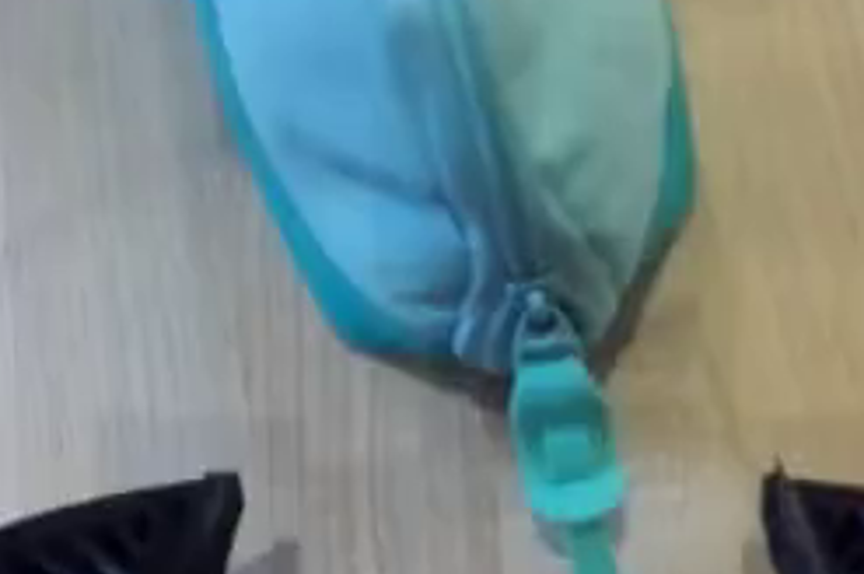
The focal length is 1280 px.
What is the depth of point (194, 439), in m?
0.253
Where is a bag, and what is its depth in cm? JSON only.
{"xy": [421, 22], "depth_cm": 17.9}
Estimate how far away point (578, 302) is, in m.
0.216
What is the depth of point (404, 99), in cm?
18.8
